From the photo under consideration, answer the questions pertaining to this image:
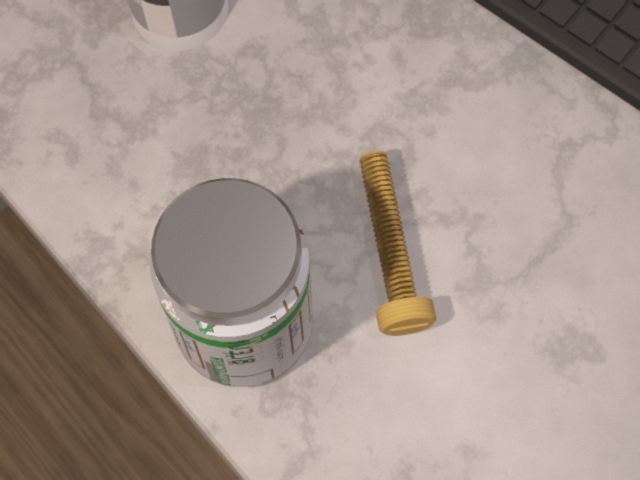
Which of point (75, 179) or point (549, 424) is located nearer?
point (549, 424)

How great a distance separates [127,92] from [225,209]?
0.592 ft

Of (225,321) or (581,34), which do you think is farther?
(581,34)

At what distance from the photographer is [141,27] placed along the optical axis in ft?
2.412

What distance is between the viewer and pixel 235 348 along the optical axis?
599mm

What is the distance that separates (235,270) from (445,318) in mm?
154

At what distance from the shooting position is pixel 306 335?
65.6cm

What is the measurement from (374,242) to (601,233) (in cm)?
12.3

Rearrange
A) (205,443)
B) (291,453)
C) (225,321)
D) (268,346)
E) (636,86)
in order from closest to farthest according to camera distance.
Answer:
(225,321) → (268,346) → (291,453) → (636,86) → (205,443)

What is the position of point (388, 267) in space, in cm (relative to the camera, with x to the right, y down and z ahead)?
(3.6, 1.4, 67.2)

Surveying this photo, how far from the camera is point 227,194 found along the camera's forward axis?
1.919 feet

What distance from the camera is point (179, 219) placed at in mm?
581

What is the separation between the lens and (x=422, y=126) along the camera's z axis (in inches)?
28.48

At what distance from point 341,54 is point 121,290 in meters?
0.185

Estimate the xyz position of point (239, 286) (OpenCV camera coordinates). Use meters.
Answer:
(-0.035, 0.021, 0.569)

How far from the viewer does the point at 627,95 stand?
71.8 cm

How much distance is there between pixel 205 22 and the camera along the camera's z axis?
0.726 meters
